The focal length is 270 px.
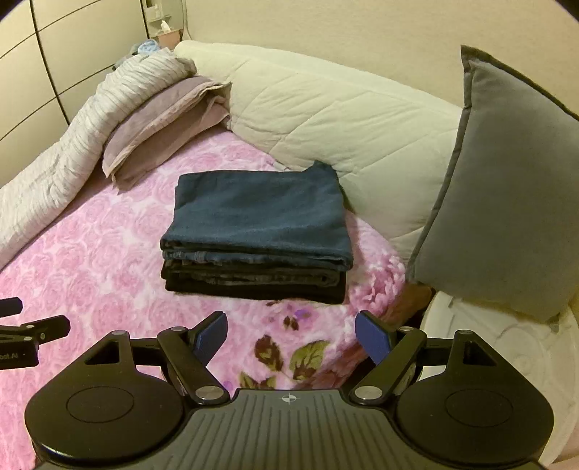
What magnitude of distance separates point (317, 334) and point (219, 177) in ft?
1.154

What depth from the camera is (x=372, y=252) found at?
1.736 ft

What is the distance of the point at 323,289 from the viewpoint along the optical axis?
18.41 inches

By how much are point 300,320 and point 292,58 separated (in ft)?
2.260

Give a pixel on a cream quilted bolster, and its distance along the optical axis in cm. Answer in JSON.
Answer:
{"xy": [344, 119], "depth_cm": 51.3}

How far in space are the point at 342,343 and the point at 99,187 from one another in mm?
904

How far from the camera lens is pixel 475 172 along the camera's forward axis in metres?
0.315

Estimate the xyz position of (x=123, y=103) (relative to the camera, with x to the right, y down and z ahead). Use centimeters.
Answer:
(-50.4, -47.3, 65.1)

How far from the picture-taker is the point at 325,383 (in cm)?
46.0

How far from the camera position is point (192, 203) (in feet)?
1.677

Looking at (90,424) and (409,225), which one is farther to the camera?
(409,225)

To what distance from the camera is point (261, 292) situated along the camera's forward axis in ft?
1.599

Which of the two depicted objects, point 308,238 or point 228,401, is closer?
point 228,401

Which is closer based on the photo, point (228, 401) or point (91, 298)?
point (228, 401)

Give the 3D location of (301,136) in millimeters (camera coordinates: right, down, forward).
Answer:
(44, -278, 608)

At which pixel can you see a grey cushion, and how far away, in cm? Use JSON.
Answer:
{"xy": [507, 188], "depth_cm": 28.2}

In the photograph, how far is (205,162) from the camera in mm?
781

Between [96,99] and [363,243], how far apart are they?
3.280 ft

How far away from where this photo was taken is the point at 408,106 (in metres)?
0.425
